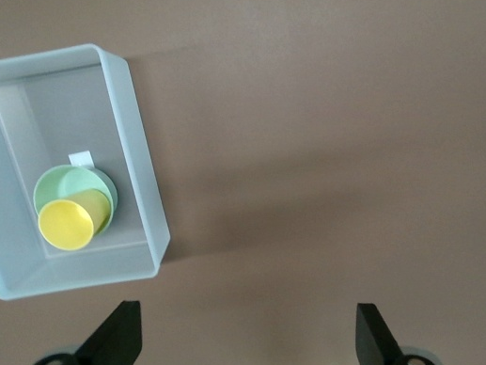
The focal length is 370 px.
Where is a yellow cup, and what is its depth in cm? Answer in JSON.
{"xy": [65, 224], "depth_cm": 49.1}
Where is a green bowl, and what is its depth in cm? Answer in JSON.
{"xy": [57, 187], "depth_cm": 58.1}
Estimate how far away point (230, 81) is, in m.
0.552
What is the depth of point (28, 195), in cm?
59.6
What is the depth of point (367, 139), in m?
0.574
